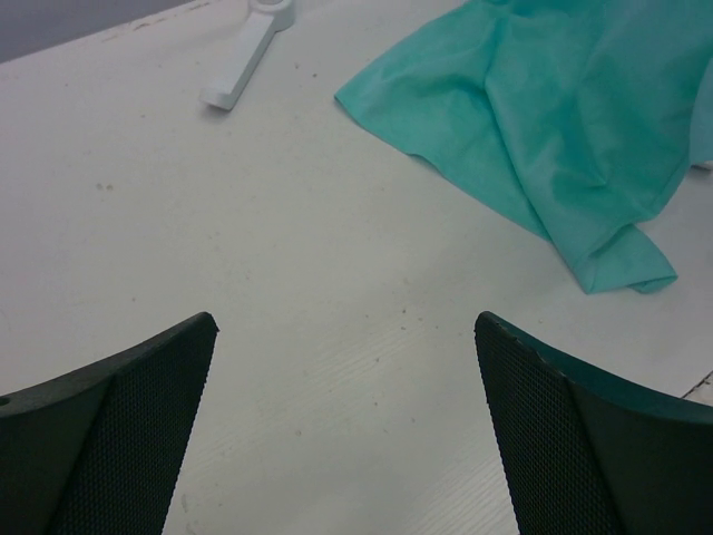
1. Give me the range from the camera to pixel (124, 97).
495 millimetres
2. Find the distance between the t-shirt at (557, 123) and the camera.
463 millimetres
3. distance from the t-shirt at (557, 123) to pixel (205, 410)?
447 millimetres
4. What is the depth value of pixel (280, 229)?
424 millimetres
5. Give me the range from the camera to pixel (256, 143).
471 millimetres
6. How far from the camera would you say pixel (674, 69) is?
381 millimetres
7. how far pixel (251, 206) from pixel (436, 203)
187 millimetres
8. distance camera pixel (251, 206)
434 millimetres
